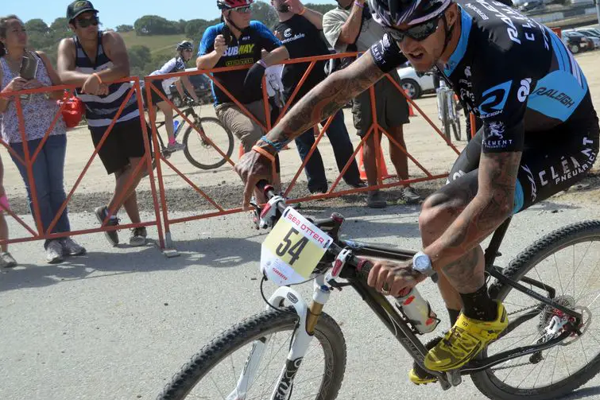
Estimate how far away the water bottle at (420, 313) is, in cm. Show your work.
Endpoints: (403, 293), (430, 333)
Real size ≈ 20.1 cm
Size in pixels = √((430 − 403)² + (333 − 293)²) = 48 px
Focal length ≈ 780 px
Depth = focal length × real size ÷ size in pixels = 780 × 20.1 ÷ 48 = 326.6 cm
